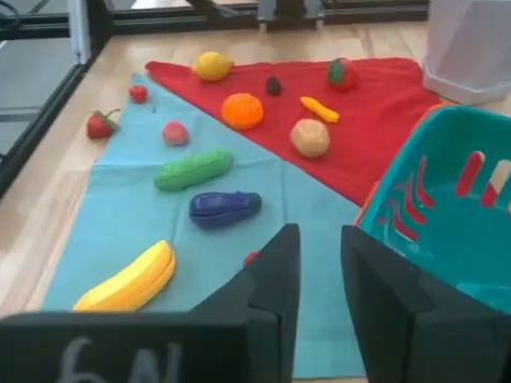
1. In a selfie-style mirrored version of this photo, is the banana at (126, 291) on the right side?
yes
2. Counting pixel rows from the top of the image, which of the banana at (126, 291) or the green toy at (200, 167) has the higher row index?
the banana
